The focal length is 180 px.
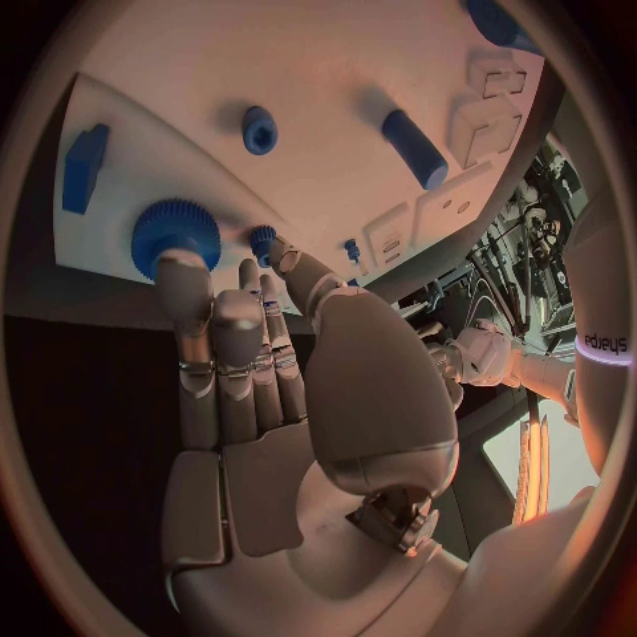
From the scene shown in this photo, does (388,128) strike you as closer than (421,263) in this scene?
Yes

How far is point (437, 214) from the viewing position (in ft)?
0.58

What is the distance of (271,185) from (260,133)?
0.04m

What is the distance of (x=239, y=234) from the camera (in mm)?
121

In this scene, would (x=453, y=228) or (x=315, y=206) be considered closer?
(x=315, y=206)

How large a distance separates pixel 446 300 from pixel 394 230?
1631mm

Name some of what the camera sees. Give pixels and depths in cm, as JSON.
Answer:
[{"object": "blue ridged knob", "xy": [175, 232], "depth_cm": 7.9}]

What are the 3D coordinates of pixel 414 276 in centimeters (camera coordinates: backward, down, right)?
(-43.4, -9.1, 27.4)

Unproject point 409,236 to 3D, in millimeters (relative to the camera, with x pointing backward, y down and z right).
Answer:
(-210, -88, 128)

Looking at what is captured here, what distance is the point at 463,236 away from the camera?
0.31 m

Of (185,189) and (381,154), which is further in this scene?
(381,154)

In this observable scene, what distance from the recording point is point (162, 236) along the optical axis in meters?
0.08

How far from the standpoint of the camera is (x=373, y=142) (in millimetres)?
83

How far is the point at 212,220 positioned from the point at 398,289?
1.674ft

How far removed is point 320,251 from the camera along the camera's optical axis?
0.599ft

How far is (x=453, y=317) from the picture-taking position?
1295mm

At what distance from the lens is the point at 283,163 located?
82mm

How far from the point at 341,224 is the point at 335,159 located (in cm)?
6.7
